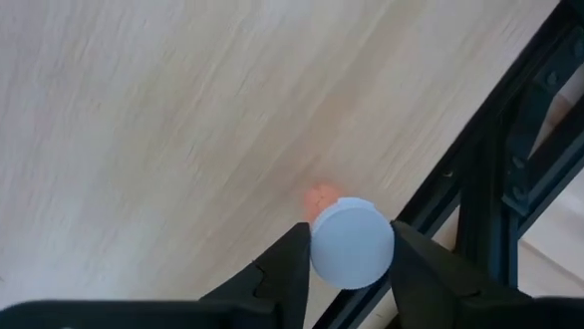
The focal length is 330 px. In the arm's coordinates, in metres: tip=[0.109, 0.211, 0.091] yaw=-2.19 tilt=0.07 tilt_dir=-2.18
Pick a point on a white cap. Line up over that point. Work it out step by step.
White cap: pixel (353, 233)
Spot straight below the gripper: (347, 237)
Offset right in the picture ≈ 0.000 m
Offset up in the picture ≈ 0.007 m
Picture right, in the arm's axes = (cos(yaw), sin(yaw)) = (cos(-2.19), sin(-2.19)) = (-0.580, -0.814)
Picture up, in the arm's axes = (-sin(yaw), cos(yaw)) = (0.814, -0.580)
Move = offset right × picture right + offset up × picture up = 0.000 × (-0.580, -0.814) + 0.007 × (0.814, -0.580) = (0.006, -0.004) m
Target = tip + move = (0.109, 0.211) + (0.006, -0.004) = (0.115, 0.207) m
Length of the move = √(0.006² + (-0.004)²) = 0.007 m
Lined up before the move (within 0.02 m)? 0.007 < 0.02, so yes
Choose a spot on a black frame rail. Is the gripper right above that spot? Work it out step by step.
Black frame rail: pixel (503, 180)
Spot straight below the gripper: (347, 237)
Offset right in the picture ≈ 0.086 m
Offset up in the picture ≈ 0.000 m
Picture right, in the arm's axes = (cos(yaw), sin(yaw)) = (cos(-2.19), sin(-2.19)) = (-0.580, -0.814)
Picture up, in the arm's axes = (-sin(yaw), cos(yaw)) = (0.814, -0.580)
Move = offset right × picture right + offset up × picture up = 0.086 × (-0.580, -0.814) + 0.000 × (0.814, -0.580) = (-0.050, -0.070) m
Target = tip + move = (0.109, 0.211) + (-0.050, -0.070) = (0.059, 0.141) m
Length of the move = √((-0.050)² + (-0.070)²) = 0.086 m
Lined up (within 0.02 m)? 0.086 ≥ 0.02, so no
